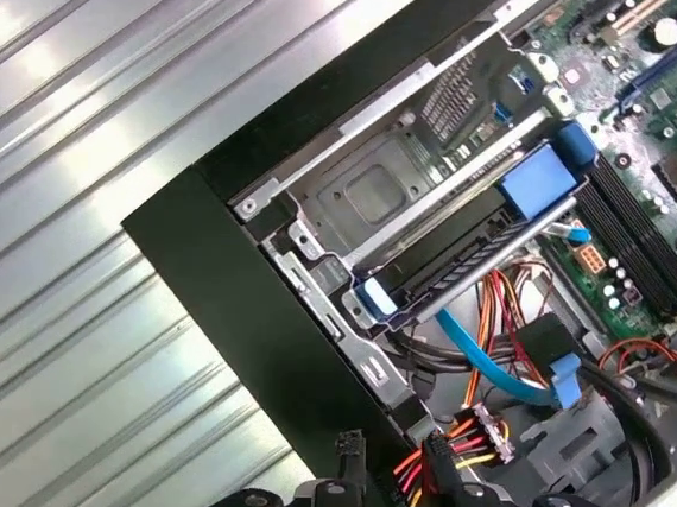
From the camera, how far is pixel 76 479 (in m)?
0.342

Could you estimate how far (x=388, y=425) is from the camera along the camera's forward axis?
0.174m

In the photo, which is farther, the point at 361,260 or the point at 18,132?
the point at 18,132

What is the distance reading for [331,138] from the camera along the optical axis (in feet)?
0.603

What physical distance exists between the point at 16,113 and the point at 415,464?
0.370 meters

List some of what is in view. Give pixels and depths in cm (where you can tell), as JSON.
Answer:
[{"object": "wires", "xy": [485, 318]}, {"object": "power plug", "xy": [493, 433], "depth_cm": 17.8}, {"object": "disk", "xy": [462, 249], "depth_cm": 19.7}]

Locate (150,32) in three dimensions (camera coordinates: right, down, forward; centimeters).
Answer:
(-14.0, -16.4, 35.7)

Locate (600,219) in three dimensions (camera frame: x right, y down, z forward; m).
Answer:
(0.187, -0.025, 0.328)

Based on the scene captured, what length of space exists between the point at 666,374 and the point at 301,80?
0.325m

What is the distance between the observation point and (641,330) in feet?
1.081

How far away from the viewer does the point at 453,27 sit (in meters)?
0.180

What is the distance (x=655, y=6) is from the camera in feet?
1.081

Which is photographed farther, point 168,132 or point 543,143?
point 168,132

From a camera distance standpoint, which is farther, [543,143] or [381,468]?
[543,143]

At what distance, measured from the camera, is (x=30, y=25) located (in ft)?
1.169

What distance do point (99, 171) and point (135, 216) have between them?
20.8cm

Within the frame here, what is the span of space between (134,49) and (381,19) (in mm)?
186

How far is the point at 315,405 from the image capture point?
0.175 metres
